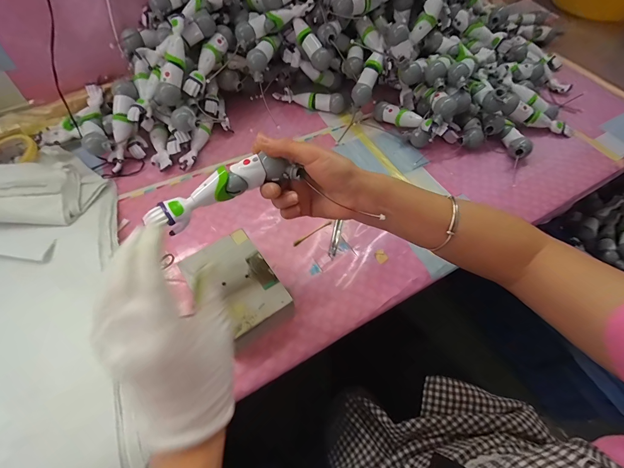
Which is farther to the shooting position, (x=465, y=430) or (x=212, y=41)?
(x=212, y=41)

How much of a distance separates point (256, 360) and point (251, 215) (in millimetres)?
214

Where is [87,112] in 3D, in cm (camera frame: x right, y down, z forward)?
(-40.3, -21.9, 54.9)

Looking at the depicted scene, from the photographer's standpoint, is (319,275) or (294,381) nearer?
(319,275)

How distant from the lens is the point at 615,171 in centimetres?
56.7

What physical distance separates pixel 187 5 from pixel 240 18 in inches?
3.65

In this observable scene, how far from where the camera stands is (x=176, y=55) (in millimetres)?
484

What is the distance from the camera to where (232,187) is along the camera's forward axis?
0.998ft

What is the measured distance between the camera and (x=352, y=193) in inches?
11.74

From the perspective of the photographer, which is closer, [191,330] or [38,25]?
[191,330]

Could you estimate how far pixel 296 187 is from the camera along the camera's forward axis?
336 mm

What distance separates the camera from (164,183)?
0.52 m

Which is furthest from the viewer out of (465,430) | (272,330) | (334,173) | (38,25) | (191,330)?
(38,25)

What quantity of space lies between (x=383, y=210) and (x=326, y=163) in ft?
0.25

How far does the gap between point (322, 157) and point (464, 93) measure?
38.7cm

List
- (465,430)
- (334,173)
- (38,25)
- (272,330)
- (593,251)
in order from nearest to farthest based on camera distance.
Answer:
1. (334,173)
2. (272,330)
3. (465,430)
4. (38,25)
5. (593,251)

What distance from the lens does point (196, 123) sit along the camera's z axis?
49.7cm

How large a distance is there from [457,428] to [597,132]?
650mm

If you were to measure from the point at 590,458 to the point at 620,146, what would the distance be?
0.65 metres

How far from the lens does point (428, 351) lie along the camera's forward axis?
24.05 inches

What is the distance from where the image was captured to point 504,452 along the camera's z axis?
14.95 inches

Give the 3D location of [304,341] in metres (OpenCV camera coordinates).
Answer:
(-0.010, 0.136, 0.387)

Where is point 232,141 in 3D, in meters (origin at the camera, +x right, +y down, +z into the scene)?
(-0.149, -0.175, 0.574)
